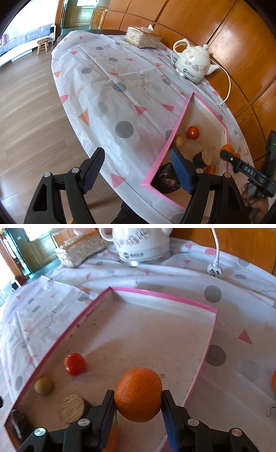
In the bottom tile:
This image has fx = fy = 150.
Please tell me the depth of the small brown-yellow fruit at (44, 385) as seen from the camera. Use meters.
That's 0.167 m.
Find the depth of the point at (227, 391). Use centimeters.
Depth: 14.2 cm.
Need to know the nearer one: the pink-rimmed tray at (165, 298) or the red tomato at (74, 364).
The red tomato is nearer the lens.
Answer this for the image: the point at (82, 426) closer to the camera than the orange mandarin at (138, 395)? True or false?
True
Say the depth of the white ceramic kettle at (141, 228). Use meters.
The camera is 0.281 m from the white ceramic kettle at (141, 228).
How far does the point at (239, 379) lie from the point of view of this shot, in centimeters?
Maybe 14.7 cm.
